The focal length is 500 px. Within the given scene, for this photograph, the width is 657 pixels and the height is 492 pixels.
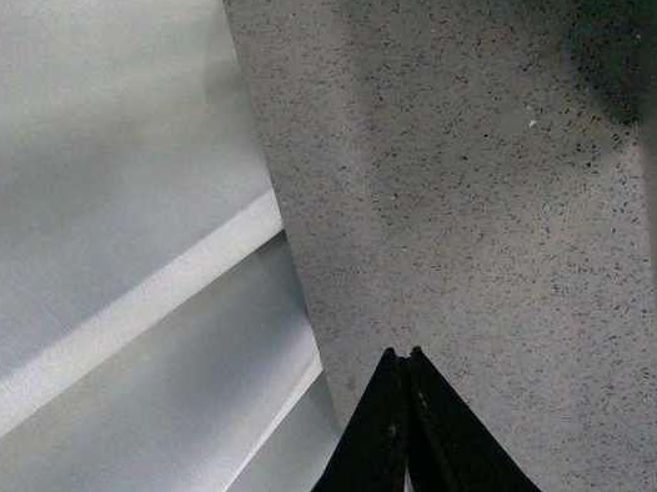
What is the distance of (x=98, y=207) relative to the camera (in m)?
0.28

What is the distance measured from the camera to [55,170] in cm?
26.4

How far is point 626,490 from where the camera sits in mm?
324

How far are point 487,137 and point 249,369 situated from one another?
24.0cm

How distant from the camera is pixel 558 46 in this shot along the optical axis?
233 mm

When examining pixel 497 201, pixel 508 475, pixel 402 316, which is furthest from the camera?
pixel 402 316

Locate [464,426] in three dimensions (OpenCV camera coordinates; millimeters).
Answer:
(21, 28, 75)

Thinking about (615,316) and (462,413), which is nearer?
(462,413)

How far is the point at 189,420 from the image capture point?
13.28 inches

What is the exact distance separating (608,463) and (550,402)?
2.29 inches

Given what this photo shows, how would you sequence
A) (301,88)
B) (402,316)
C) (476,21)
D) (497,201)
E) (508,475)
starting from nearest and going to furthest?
(508,475)
(476,21)
(497,201)
(301,88)
(402,316)

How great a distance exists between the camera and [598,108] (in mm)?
235

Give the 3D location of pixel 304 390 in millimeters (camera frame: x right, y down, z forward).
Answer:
(-21, 124, 425)

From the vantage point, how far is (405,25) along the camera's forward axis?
26.8cm

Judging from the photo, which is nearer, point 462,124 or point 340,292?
point 462,124

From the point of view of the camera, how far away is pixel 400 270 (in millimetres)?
346

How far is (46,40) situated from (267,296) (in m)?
0.24

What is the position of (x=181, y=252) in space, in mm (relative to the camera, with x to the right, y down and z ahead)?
(-86, 4, 298)

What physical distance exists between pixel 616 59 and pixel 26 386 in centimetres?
30.4

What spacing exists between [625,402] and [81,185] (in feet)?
1.12

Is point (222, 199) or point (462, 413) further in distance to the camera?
point (222, 199)

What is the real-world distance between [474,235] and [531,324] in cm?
6.8

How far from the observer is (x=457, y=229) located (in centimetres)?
30.7
